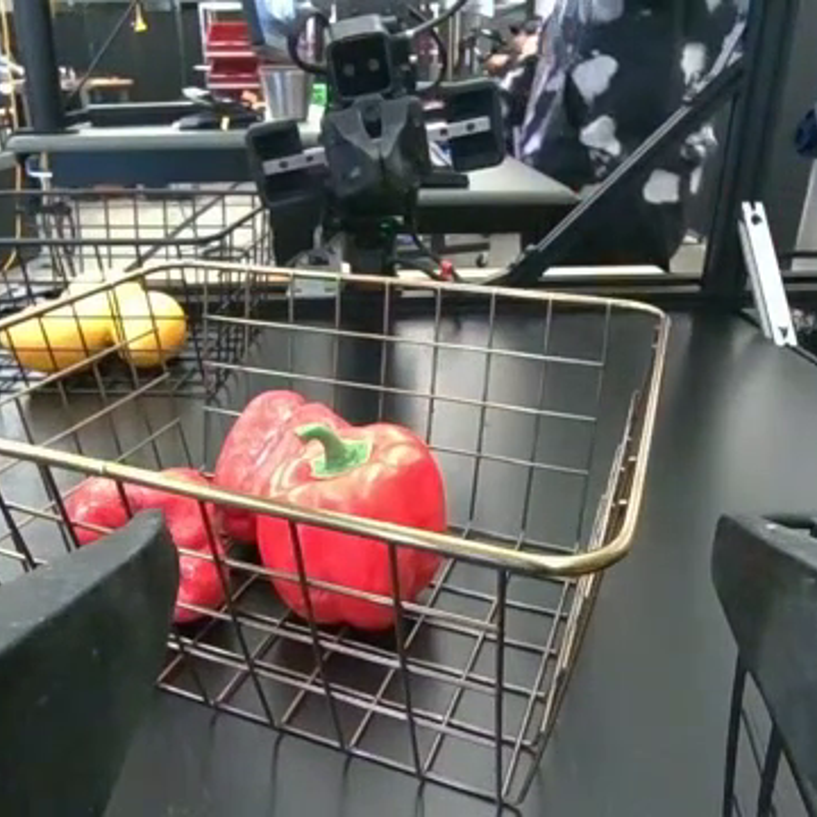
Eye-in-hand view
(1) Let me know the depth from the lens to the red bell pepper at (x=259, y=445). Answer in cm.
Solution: 34.1 cm
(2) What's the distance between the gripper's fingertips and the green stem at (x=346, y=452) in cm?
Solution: 20.3 cm
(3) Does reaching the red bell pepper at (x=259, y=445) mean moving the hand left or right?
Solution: left
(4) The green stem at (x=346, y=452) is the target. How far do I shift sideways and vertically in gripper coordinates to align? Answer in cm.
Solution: left: 2.8 cm, down: 6.5 cm
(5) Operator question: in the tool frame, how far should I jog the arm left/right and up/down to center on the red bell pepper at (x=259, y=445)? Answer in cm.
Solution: left: 6.9 cm, down: 7.4 cm
